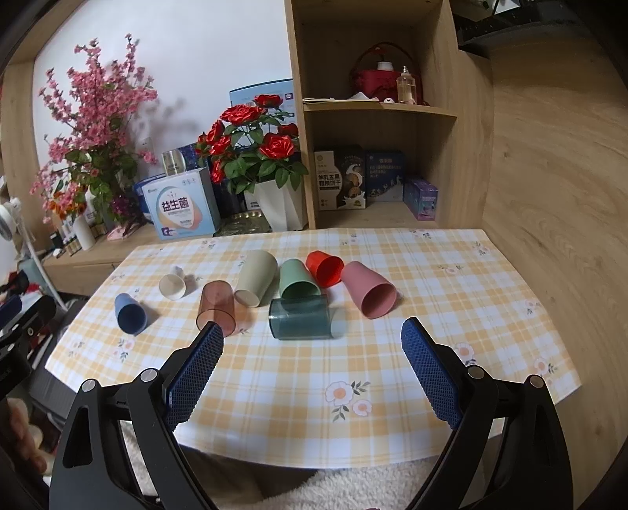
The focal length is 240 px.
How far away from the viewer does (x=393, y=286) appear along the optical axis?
390mm

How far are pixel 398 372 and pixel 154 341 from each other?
1.463 feet

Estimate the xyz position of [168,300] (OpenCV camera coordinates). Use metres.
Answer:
(-0.331, 0.093, 0.496)

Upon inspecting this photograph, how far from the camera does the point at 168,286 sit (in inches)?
19.41

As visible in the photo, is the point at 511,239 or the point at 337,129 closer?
the point at 511,239

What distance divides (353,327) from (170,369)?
357mm

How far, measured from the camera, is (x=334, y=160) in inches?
30.60

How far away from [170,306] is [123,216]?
0.88 meters

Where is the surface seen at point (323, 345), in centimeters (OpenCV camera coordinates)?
(2.1, 13.7, 37.4)

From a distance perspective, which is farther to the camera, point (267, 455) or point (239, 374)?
point (239, 374)

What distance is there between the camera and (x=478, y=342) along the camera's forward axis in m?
0.33

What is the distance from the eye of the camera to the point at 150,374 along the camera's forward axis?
0.219 ft

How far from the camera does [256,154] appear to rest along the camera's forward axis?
0.55 meters

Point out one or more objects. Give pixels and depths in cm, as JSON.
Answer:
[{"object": "green cup", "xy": [297, 279], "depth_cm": 40.6}, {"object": "dark teal cup", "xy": [300, 317], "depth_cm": 35.6}]

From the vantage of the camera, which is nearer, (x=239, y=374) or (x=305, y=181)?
(x=239, y=374)

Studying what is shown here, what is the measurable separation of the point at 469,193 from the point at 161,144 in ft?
4.18

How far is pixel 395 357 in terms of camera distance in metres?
0.34

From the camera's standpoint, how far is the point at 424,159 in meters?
0.77
